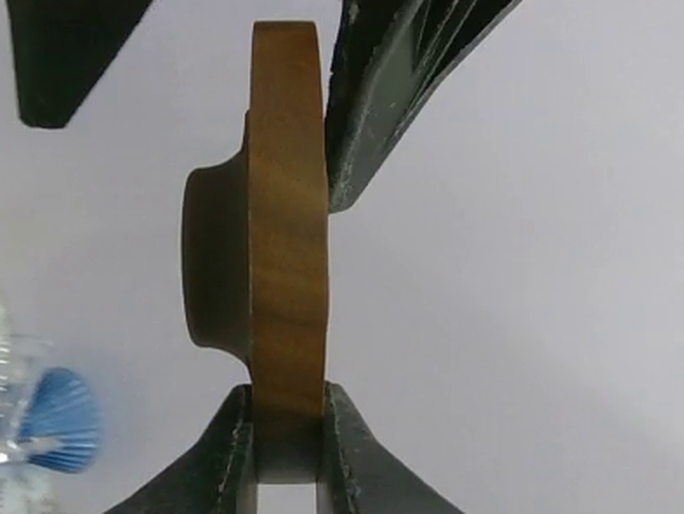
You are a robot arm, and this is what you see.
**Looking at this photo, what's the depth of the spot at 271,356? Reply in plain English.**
Estimated at 11.3 cm.

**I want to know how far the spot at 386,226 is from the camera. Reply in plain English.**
Around 59.4 cm.

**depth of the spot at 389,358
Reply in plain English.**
Approximately 58.0 cm.

